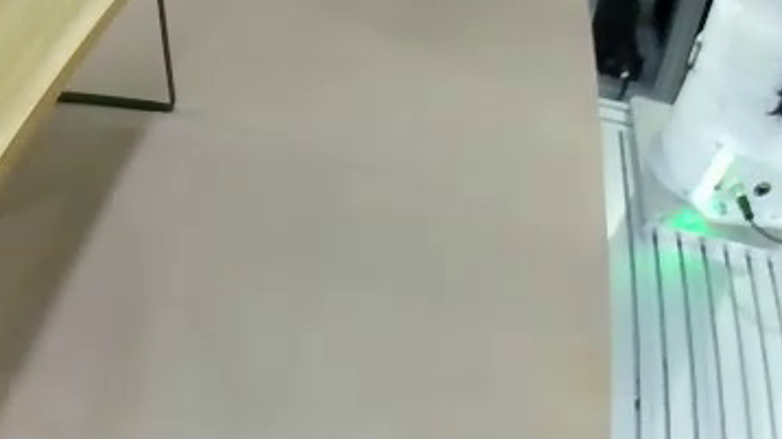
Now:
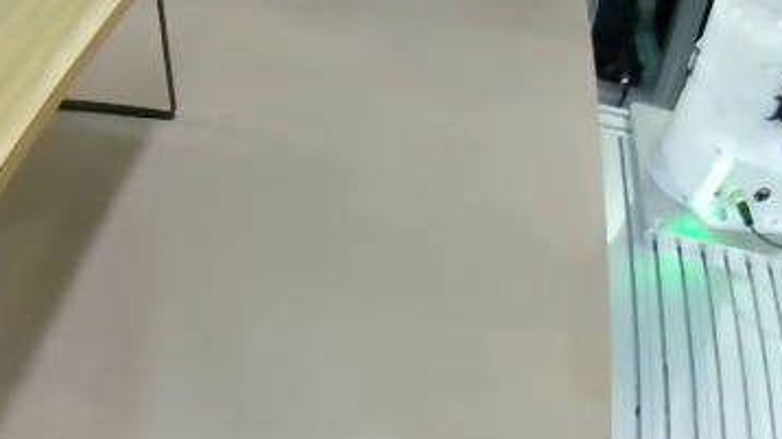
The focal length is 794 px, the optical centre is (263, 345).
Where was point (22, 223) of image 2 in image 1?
[21, 216]
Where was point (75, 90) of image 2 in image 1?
[74, 82]
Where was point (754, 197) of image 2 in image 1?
[754, 191]
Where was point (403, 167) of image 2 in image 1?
[402, 160]
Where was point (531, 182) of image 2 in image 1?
[532, 175]
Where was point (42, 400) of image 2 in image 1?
[41, 393]
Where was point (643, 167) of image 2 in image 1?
[643, 161]
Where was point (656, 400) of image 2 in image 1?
[655, 395]
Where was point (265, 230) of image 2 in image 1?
[264, 223]
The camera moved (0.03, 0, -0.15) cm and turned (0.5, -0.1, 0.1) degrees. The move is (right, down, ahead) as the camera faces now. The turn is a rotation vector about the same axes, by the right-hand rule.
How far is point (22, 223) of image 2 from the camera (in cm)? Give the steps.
In image 1: (21, 216)
Lens distortion: too large to triangulate
Estimated depth ≈ 63.4 cm
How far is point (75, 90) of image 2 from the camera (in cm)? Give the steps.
In image 1: (74, 82)
Lens distortion: too large to triangulate
Estimated depth ≈ 74.1 cm
